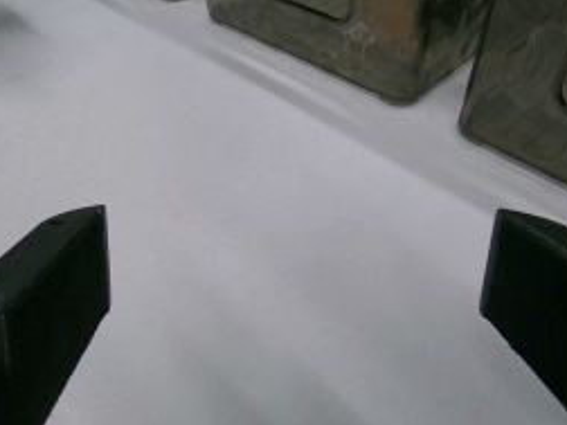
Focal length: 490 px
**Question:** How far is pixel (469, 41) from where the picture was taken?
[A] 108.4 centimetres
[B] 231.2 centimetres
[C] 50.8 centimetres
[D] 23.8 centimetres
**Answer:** [D] 23.8 centimetres

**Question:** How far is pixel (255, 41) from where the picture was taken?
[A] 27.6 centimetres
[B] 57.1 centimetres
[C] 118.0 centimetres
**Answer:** [A] 27.6 centimetres

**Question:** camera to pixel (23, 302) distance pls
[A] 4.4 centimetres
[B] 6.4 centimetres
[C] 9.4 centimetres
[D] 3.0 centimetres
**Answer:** [B] 6.4 centimetres

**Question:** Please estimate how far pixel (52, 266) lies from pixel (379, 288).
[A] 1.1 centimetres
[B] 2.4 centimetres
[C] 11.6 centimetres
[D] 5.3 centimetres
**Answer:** [C] 11.6 centimetres

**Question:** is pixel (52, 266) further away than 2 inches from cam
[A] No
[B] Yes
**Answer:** [B] Yes

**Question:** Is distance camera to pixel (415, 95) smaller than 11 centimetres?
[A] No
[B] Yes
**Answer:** [A] No

